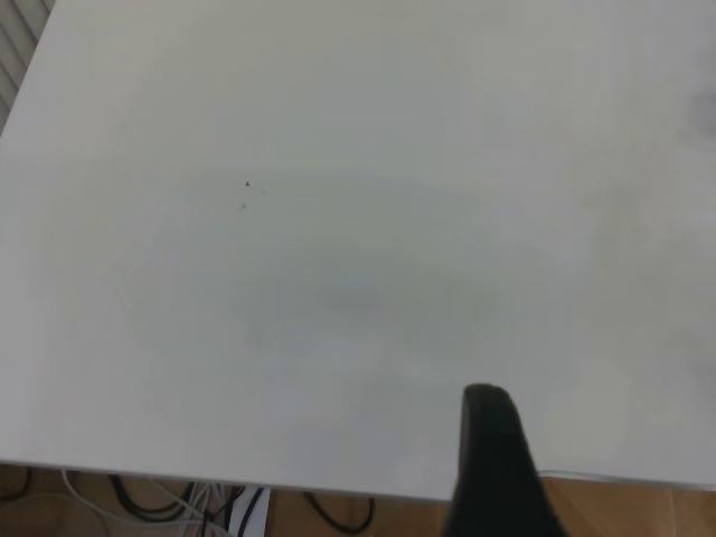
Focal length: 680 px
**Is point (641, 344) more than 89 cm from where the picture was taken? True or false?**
False

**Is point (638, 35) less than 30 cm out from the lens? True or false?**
False

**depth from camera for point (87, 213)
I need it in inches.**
I'd say 22.4 in.

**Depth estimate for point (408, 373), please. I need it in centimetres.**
The camera is 50.2 cm from point (408, 373).

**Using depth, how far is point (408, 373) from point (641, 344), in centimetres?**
Best guess: 17.1 cm.

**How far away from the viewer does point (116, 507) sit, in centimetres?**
Looks like 149.5 cm.

